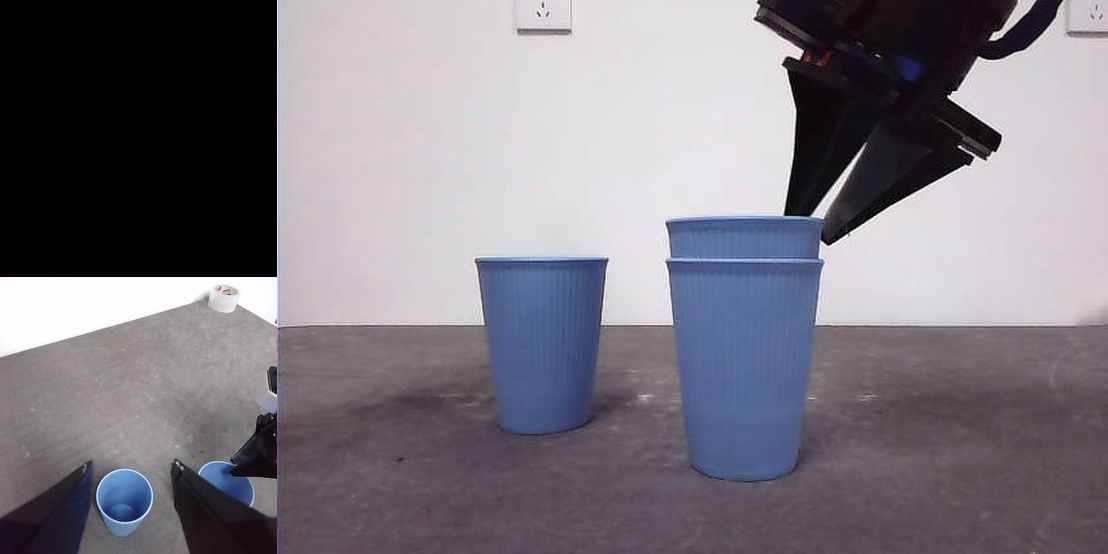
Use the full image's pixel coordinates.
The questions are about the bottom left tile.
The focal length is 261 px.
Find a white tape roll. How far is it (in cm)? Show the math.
Pixel: (224, 298)
Endpoints: (209, 294), (237, 302)
Size in pixels = sqrt((237 - 209)**2 + (302 - 294)**2) = 29 px
True size ~ 10.8 cm
Distance = focal length * true size / size in pixels = 261 * 10.8 / 29 = 97.2 cm
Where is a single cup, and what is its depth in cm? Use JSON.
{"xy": [124, 503], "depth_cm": 48.0}
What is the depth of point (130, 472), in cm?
41.4
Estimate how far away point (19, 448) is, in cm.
54.3
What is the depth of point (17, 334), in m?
0.717
